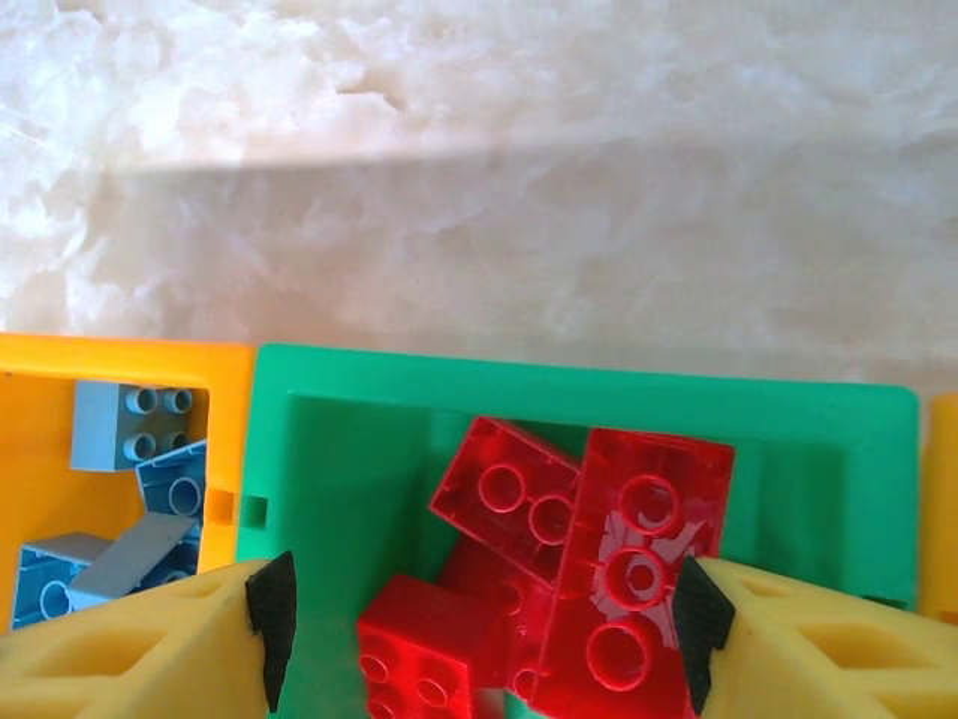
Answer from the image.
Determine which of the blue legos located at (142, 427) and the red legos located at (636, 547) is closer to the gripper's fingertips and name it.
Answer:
red legos
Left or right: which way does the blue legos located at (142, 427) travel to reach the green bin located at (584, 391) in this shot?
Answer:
right
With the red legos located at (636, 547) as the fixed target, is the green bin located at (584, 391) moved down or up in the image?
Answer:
down
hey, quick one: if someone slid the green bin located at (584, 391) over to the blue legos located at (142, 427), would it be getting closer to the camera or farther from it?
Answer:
farther
